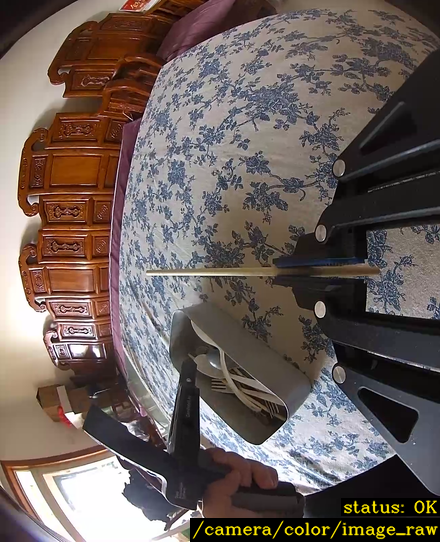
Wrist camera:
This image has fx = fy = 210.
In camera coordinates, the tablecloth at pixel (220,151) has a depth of 25.9 centimetres.
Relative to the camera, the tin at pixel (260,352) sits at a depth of 22.9 centimetres.
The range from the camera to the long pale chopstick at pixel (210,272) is 16.1 centimetres.
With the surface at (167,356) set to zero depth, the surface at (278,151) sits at -25.5 centimetres.
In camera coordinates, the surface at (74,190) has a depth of 87.3 centimetres.
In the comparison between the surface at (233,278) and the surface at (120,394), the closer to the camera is the surface at (233,278).
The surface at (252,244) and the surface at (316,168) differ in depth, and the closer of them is the surface at (316,168).
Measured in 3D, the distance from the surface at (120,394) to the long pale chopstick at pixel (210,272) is 194.2 centimetres.
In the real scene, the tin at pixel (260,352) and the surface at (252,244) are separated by 12.6 centimetres, point to point.
